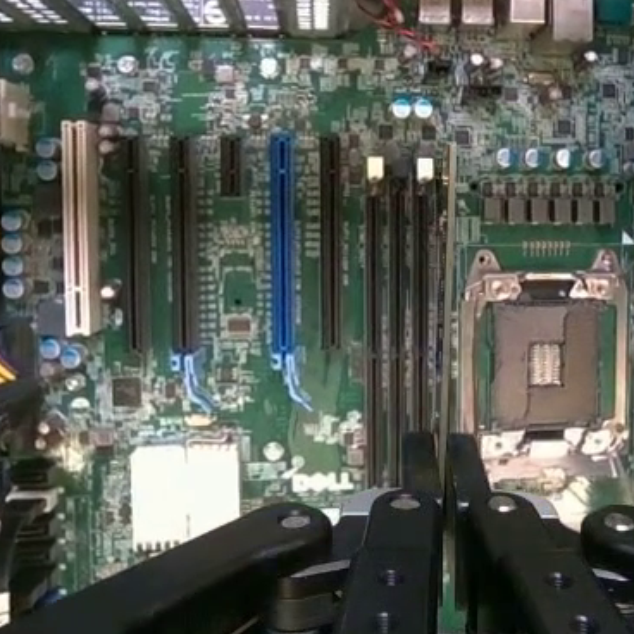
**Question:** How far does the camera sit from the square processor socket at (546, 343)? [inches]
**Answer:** 12 inches

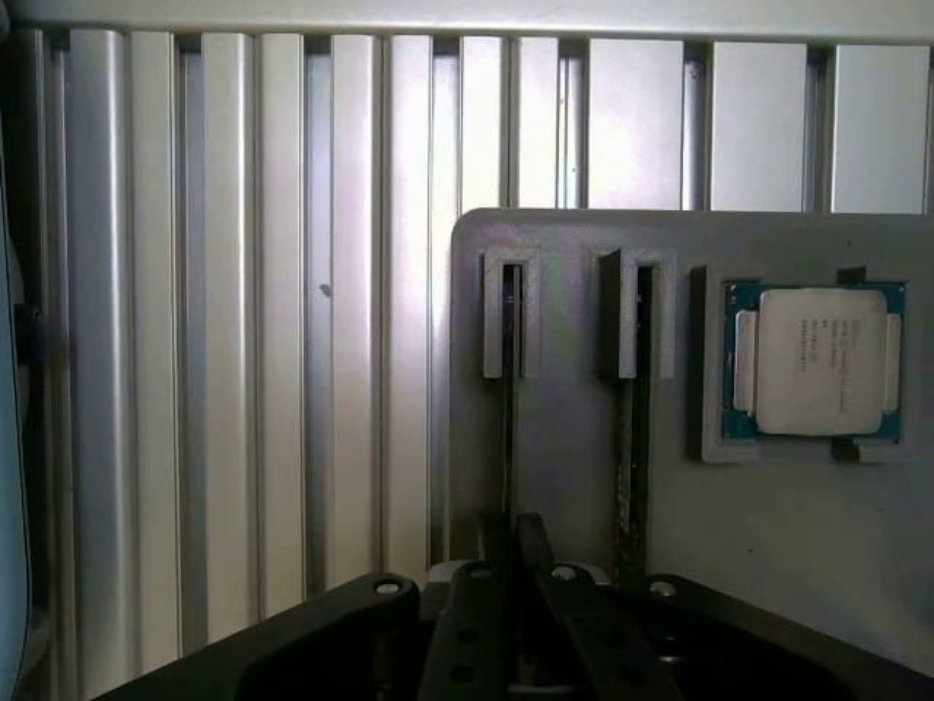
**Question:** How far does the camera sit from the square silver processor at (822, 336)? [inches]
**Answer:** 6 inches

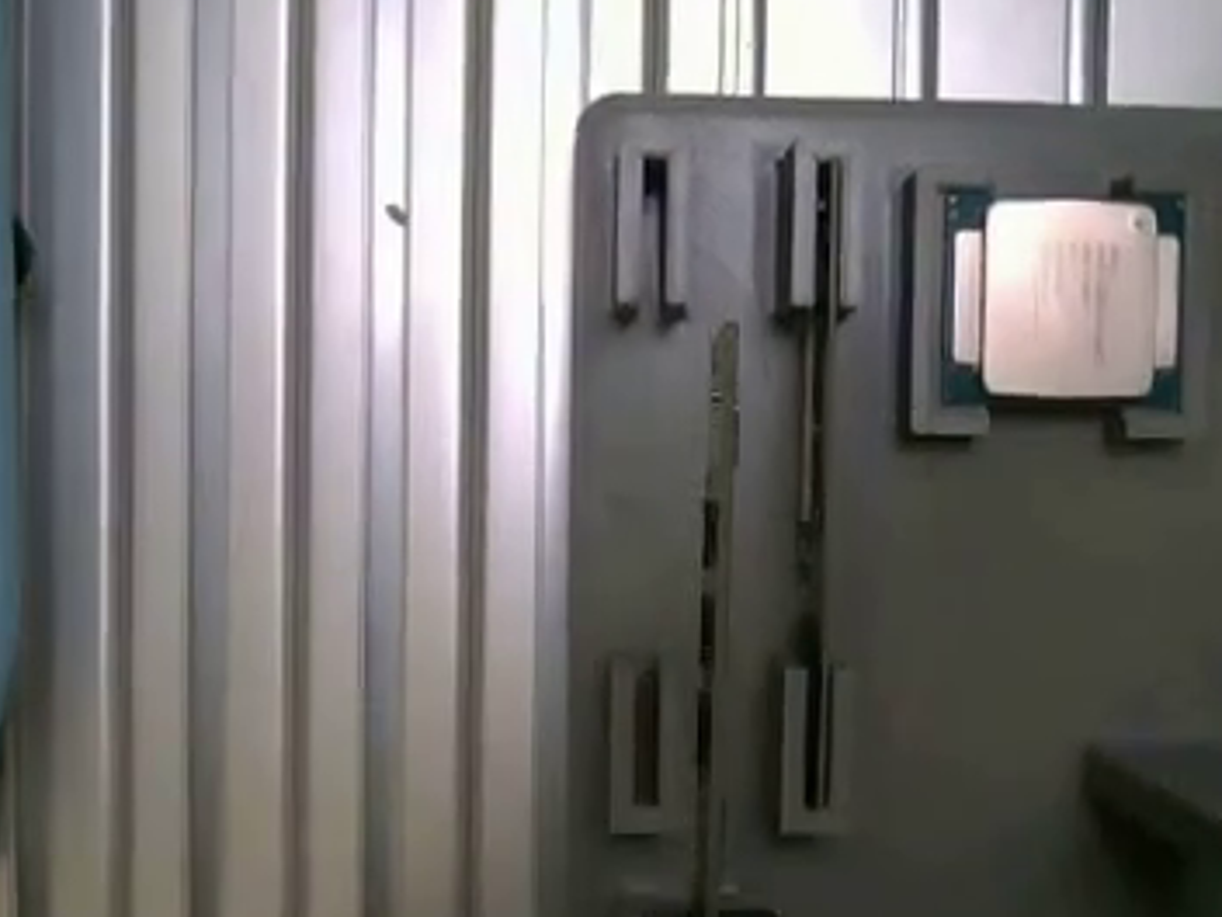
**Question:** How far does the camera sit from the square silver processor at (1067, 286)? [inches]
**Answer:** 12 inches

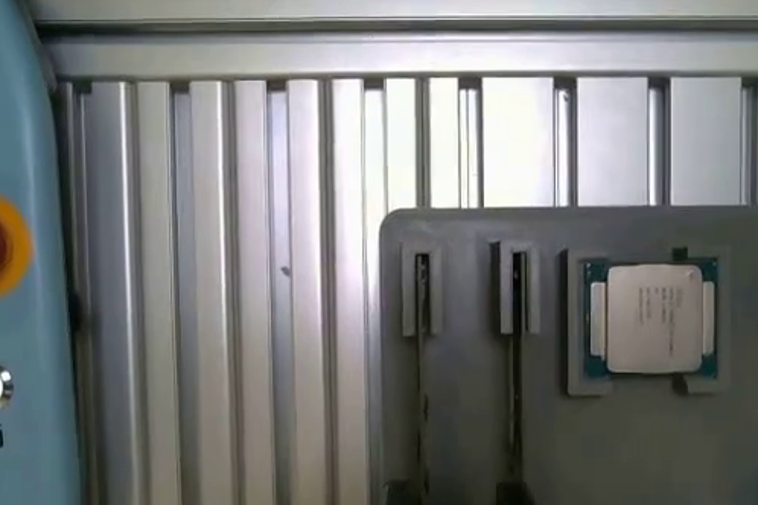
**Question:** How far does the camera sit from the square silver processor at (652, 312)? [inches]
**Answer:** 9 inches

